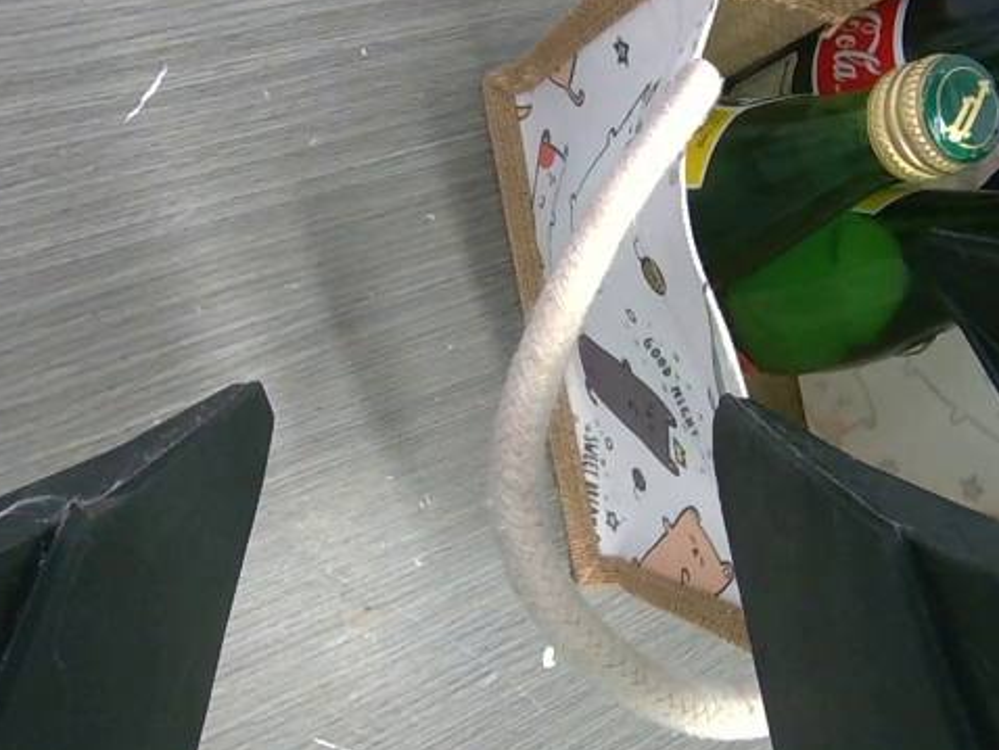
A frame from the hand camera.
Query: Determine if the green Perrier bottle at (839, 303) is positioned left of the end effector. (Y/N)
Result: N.
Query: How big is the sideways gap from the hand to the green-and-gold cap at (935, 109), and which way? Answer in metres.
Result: 0.097 metres to the right.
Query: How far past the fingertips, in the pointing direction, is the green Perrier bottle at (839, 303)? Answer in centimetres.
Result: Around 8.9 centimetres.
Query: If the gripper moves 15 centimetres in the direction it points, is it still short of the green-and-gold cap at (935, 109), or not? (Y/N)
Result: N.
